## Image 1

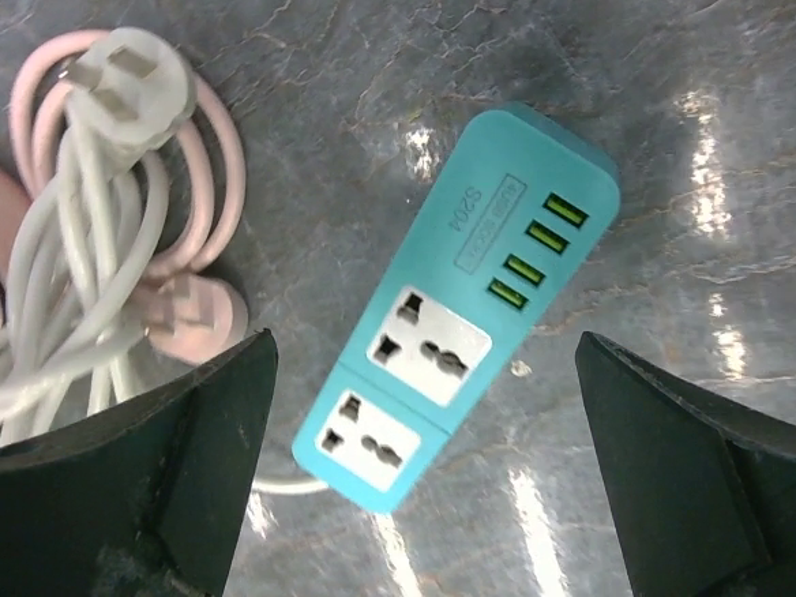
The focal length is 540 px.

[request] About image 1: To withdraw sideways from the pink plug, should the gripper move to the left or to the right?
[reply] Right.
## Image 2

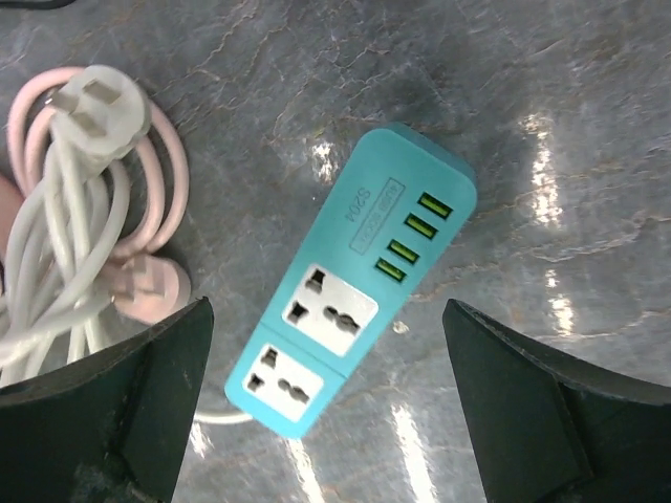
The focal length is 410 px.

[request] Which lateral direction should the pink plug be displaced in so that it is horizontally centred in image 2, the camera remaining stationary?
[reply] Right.
